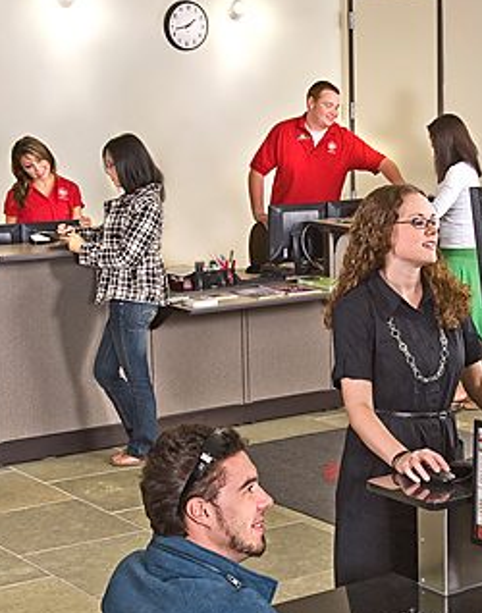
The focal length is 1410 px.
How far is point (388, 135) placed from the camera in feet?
35.2

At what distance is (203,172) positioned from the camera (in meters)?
10.9

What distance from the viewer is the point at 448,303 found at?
366 centimetres

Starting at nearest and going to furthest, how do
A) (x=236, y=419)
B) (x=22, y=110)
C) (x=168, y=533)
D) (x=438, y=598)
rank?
(x=168, y=533) < (x=438, y=598) < (x=236, y=419) < (x=22, y=110)

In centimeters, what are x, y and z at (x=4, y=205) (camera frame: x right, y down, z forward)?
(-152, -65, 925)

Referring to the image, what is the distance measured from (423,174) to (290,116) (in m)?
1.28

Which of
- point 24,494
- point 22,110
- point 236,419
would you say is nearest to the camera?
point 24,494

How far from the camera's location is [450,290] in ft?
12.1

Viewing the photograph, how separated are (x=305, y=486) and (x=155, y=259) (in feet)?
4.43

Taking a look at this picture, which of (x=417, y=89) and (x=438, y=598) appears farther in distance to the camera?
(x=417, y=89)

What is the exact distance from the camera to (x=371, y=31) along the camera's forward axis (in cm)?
1089

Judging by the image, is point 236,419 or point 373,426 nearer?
point 373,426

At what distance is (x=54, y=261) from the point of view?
23.9 feet

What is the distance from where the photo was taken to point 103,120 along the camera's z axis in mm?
10408

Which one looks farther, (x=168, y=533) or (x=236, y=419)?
(x=236, y=419)

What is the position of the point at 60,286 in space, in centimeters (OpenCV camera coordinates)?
(-92, -10, 733)

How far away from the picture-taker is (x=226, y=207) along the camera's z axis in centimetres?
1102

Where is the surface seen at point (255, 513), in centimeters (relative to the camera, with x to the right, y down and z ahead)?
(3, 38, 260)

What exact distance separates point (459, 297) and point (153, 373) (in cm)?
410

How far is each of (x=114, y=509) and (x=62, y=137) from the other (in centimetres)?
438

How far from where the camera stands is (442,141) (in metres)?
7.83

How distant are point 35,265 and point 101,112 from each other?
11.1 feet

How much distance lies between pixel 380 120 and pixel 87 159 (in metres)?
2.23
